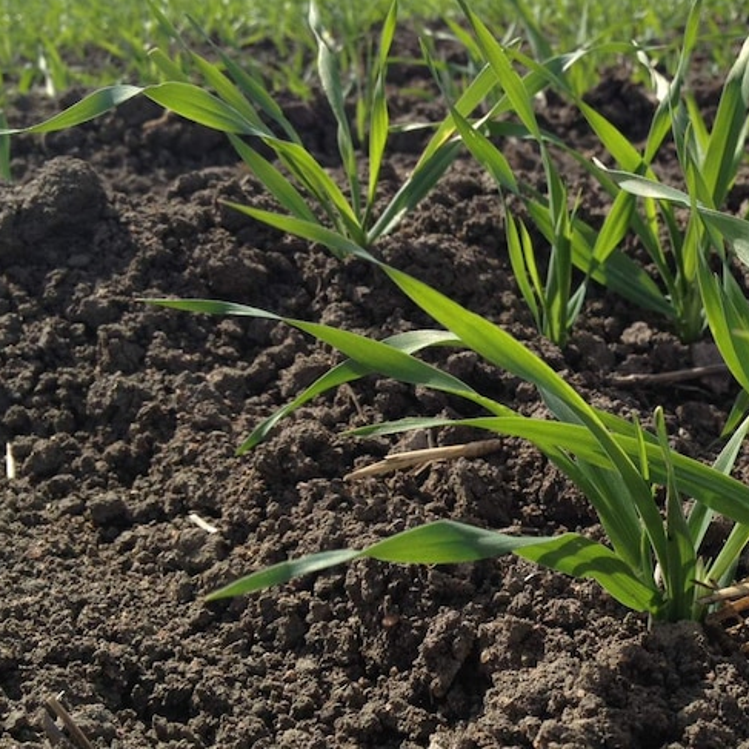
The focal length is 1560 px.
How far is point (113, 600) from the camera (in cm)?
44.4
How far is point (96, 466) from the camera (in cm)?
50.8
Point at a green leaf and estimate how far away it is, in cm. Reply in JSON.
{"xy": [466, 548], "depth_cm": 36.8}
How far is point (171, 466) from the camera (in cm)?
50.1
